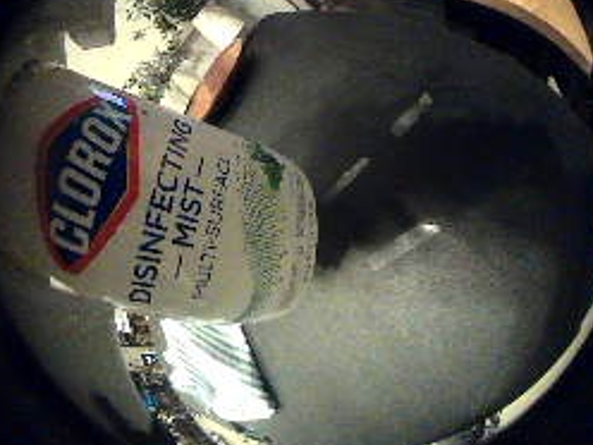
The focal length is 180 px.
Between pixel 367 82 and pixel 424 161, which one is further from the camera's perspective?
pixel 367 82

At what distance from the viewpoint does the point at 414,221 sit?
103 millimetres

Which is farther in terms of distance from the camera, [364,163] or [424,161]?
[364,163]

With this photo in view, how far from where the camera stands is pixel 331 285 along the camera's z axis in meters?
0.14

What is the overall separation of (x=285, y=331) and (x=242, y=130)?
0.26 metres

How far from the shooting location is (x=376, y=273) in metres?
0.12

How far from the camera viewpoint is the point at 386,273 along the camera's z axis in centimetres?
11.4

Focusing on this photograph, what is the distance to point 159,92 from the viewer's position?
347 mm

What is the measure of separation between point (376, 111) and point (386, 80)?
3.5 centimetres

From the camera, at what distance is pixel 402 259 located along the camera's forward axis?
0.11 metres

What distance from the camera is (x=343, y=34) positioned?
0.14 metres

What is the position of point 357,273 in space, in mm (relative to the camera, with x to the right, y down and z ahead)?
(42, 38, 126)

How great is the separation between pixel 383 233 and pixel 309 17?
37.4 cm

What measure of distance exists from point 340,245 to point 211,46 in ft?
2.26

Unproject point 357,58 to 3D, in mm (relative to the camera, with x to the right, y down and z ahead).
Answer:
(65, -166, 128)

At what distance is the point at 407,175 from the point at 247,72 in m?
0.37

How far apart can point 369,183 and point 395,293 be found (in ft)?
0.26

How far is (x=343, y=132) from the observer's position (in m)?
0.14

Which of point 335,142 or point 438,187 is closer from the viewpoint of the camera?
point 438,187

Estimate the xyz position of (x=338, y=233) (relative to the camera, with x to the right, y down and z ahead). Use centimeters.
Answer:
(3.1, 0.9, 13.7)

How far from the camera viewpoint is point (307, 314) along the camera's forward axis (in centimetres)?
14.8
